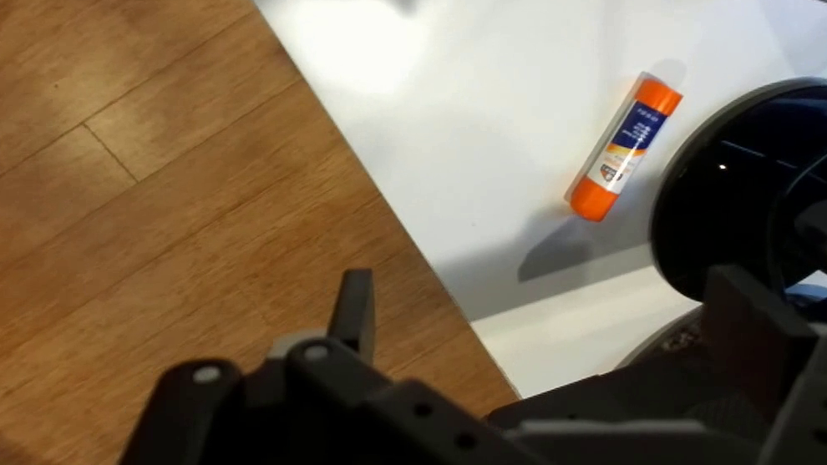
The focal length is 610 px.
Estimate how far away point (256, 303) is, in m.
1.338
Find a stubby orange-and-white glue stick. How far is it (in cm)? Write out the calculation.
Pixel: (626, 149)
Edge pixels: (580, 215), (664, 85)
Apparent size = sqrt((664 - 580)^2 + (215 - 85)^2) = 155 px
True size ≈ 10.4 cm
Distance from the camera = focal length * true size / apparent size = 610 * 10.4 / 155 = 40.9 cm
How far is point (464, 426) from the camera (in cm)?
8.9
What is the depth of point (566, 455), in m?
0.091
